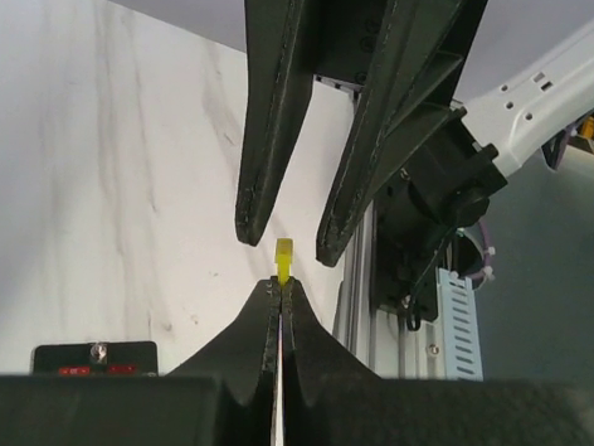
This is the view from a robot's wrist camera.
> So how far away from us is the point at (93, 93) in this picture?
About 51.1 centimeters from the camera.
> So how far away from us is the point at (341, 174) in this picture?
About 13.5 centimeters from the camera.
> So how far away from us is the point at (559, 223) in this picture?
About 65.9 centimeters from the camera.
> So how far away from us is the point at (335, 51) in this picture?
About 17.2 centimeters from the camera.
> So how far away from us is the point at (370, 427) in this picture?
About 3.2 centimeters from the camera.
> So how far away from us is the point at (161, 127) in this picture?
About 51.5 centimeters from the camera.
> What's the camera's distance to the point at (225, 58)?
It's about 62.9 centimeters away.
> What is the Euclidean distance between the point at (93, 93) and the point at (335, 51)?
My estimate is 41.5 centimeters.
